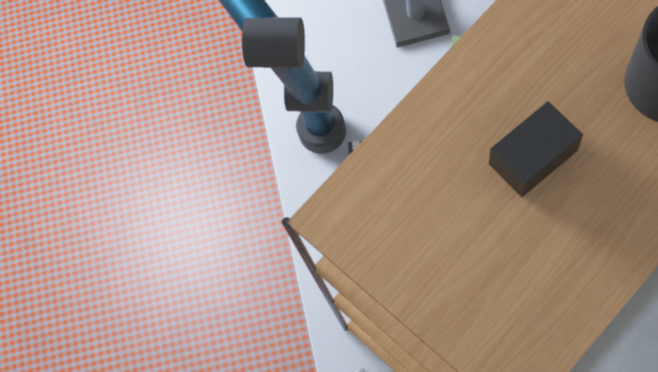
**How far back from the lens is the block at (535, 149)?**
I'd estimate 0.754 m.

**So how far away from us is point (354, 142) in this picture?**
That's 1.323 m.

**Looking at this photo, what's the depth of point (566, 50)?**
0.823 m from the camera.

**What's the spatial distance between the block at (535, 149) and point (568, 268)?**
It's about 0.104 m.

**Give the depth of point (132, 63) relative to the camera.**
Close to 2.516 m.

